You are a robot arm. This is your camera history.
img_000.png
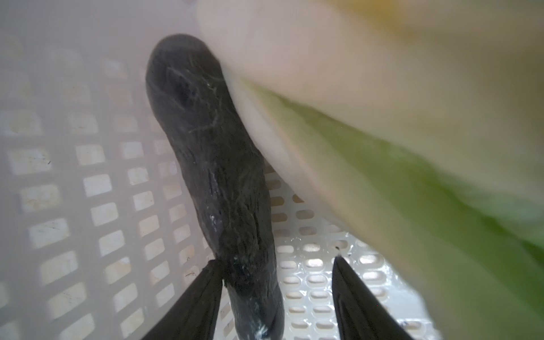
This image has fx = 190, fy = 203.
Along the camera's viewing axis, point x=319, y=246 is 4 in out.
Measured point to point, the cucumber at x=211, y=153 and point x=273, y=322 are 4 in apart.
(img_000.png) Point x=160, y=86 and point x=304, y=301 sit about 5 in from each other.
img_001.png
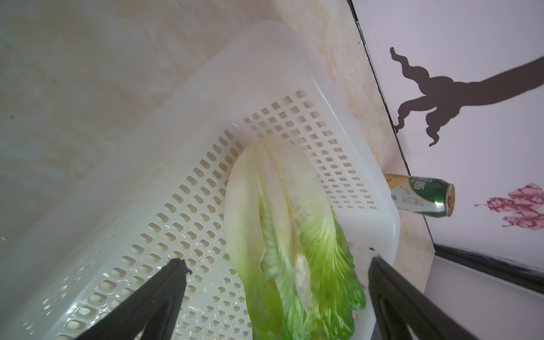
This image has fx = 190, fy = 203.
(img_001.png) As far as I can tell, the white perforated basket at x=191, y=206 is 7 in from the camera.
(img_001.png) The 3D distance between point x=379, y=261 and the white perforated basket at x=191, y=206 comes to 6 in.
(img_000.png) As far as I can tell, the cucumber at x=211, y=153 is 3 in from the camera.
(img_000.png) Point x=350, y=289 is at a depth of 3 in.
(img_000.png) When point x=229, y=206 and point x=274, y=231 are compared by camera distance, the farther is point x=274, y=231.
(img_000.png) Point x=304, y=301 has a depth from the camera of 5 in.
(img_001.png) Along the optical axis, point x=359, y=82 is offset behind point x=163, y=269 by 11 in.
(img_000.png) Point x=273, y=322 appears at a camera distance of 4 in.
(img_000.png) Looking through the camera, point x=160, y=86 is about 3 in away.
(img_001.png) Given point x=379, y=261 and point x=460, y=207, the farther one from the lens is point x=460, y=207.
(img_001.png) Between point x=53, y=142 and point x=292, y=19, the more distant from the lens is point x=292, y=19.
